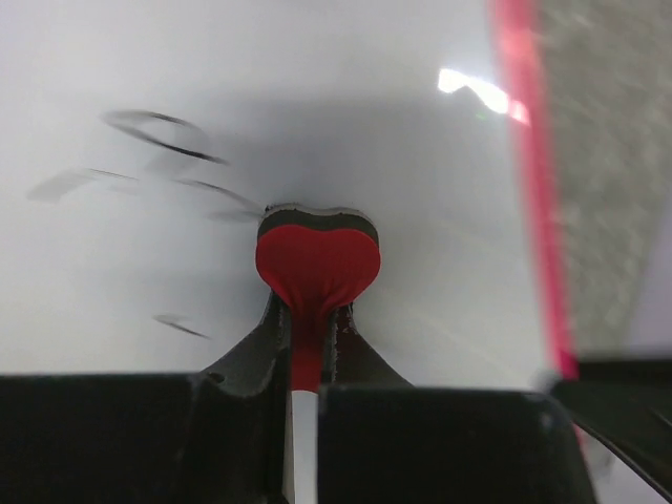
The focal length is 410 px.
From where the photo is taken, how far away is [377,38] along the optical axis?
3.99 inches

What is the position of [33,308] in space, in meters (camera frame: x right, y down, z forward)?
(-0.119, 0.021, 0.160)

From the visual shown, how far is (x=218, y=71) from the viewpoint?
0.103m

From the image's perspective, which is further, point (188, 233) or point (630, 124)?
point (630, 124)

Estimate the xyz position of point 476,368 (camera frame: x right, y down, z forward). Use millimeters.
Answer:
(59, 47, 169)

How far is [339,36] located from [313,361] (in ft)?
0.308

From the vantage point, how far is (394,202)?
0.130 m

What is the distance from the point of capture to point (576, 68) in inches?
15.32

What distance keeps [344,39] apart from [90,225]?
0.098 metres

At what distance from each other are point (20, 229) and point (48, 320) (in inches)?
1.74

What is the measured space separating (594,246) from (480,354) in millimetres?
401

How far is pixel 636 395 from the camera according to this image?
0.147m

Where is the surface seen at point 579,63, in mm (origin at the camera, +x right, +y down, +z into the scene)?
(234, -183, 389)

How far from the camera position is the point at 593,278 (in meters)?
0.496

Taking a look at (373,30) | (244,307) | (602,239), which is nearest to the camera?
(373,30)

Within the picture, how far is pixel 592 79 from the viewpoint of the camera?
15.88 inches

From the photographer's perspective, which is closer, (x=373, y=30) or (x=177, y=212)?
(x=373, y=30)

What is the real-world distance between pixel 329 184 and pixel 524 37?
322mm

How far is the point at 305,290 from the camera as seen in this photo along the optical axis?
0.406ft

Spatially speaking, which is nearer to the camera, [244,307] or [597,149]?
[244,307]

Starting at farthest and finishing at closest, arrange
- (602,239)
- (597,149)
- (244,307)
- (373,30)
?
(602,239)
(597,149)
(244,307)
(373,30)

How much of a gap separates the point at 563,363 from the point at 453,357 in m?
0.042

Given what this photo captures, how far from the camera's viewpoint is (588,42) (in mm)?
387
